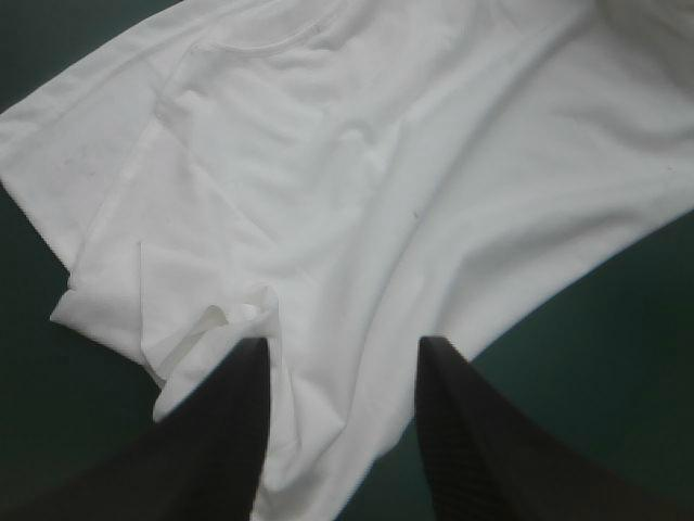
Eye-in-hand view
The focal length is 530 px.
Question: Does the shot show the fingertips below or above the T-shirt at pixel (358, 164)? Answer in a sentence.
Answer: The fingertips appear below the T-shirt at pixel (358, 164) in the shot.

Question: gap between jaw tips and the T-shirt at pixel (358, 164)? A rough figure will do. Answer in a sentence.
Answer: From the fingertips, the distance to the T-shirt at pixel (358, 164) comes to 27 centimetres.

